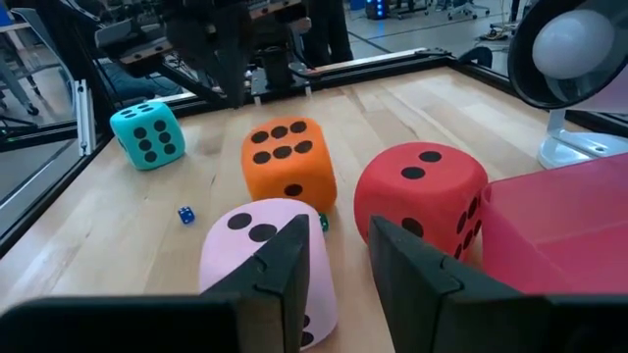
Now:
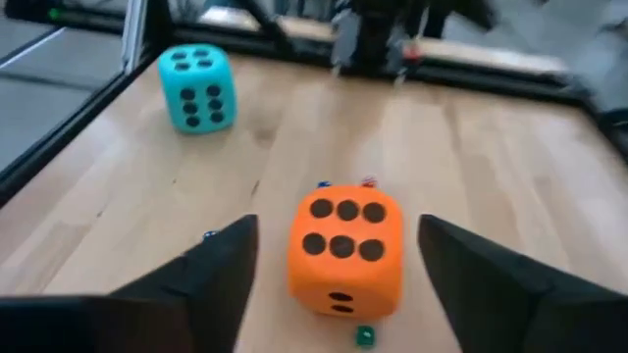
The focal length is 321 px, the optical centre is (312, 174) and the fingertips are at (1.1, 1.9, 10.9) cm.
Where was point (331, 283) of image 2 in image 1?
[280, 173]
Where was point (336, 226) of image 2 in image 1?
[275, 143]
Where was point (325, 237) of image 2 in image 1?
[268, 151]
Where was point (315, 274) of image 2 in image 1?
[267, 173]
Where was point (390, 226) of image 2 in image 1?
[311, 131]
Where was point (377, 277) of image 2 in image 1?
[313, 161]
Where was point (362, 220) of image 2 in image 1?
[290, 134]
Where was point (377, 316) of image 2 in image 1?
[327, 203]
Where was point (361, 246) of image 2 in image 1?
[296, 147]
